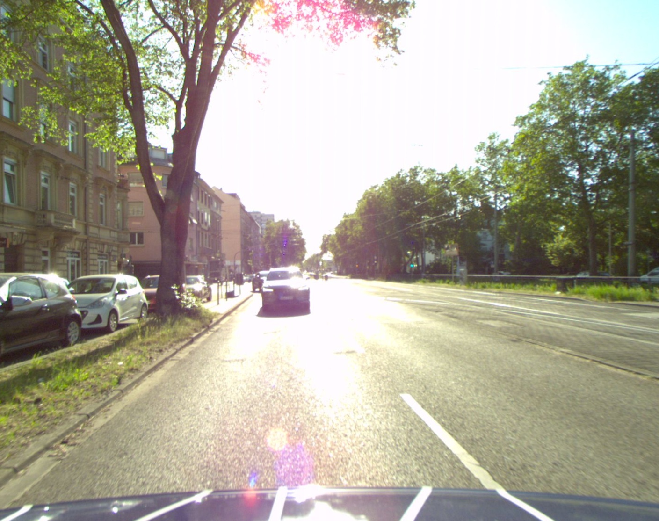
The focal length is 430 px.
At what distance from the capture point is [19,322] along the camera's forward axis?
21.7ft

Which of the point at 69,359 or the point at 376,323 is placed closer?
the point at 69,359

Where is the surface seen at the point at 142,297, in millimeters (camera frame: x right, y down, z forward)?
(-5840, 1139, 12521)

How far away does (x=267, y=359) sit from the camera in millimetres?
7854

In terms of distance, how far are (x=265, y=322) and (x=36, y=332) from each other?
7.27m

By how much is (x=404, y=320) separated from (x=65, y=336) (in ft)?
27.9

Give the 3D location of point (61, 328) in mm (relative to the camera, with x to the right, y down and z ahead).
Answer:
(-5281, 1316, 7726)

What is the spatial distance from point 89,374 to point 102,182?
2351cm

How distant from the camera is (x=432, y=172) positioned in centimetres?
7568

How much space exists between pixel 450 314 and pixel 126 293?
953 centimetres

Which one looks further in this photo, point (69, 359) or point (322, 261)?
point (322, 261)

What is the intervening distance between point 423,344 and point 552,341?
2.43 meters

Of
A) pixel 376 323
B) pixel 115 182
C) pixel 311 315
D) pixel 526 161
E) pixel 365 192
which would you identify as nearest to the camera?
pixel 376 323

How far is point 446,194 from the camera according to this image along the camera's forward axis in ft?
231

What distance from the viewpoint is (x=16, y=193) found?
18271 mm

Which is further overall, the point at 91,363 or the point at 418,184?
the point at 418,184

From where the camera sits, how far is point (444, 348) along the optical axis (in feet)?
27.2

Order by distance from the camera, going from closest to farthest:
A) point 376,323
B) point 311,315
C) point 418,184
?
point 376,323, point 311,315, point 418,184

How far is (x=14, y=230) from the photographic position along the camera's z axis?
627 inches

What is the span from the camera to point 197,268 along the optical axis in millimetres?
53015

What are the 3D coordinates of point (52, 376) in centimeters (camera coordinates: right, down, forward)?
(-405, 169, 570)

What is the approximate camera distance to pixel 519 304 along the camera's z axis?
1672 centimetres

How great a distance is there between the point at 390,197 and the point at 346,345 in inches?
2549
